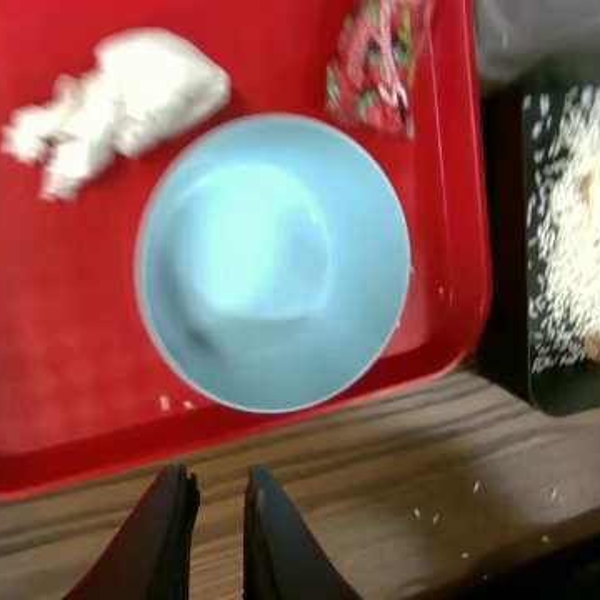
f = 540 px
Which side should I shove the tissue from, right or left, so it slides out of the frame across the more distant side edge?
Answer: left
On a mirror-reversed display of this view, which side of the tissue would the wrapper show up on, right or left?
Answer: left
